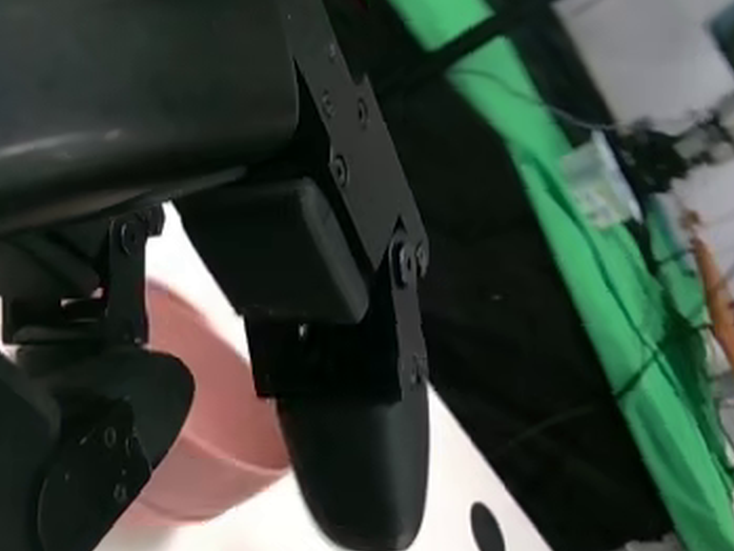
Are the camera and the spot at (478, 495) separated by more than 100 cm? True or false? false
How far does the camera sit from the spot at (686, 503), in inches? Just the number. 42.6
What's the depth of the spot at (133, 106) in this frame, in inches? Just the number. 2.9
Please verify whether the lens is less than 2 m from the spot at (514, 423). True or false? true
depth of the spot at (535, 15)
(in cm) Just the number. 94.1
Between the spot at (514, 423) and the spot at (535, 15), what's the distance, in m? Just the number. 0.499
